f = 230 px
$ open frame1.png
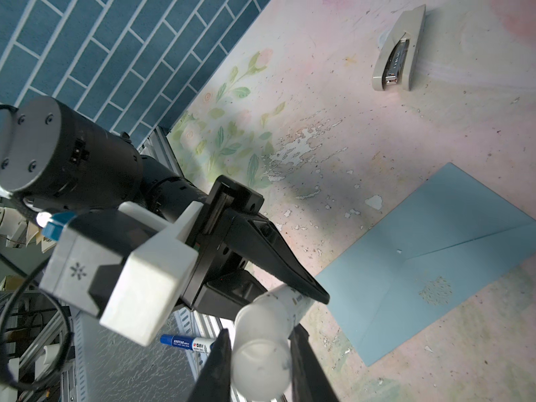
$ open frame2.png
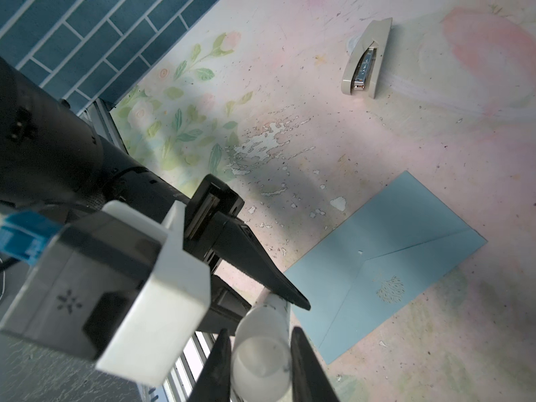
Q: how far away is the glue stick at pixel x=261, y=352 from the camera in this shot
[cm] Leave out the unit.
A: 7.7
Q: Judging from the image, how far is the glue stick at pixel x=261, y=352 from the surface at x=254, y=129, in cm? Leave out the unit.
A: 35.1
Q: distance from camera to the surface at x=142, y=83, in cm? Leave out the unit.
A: 50.6
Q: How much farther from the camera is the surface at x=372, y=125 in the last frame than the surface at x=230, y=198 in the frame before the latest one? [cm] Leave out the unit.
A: 17.1
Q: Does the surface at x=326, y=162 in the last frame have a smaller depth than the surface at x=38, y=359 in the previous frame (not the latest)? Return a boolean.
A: true
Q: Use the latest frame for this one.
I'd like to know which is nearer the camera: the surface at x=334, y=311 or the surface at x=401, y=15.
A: surface at x=334, y=311
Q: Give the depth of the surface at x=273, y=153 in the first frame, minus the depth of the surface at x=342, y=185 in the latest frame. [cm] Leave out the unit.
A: 9.5
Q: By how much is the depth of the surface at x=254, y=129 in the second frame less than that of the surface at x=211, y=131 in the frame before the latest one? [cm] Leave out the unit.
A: 13.2
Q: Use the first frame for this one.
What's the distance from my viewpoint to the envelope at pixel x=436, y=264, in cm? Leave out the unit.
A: 26.3
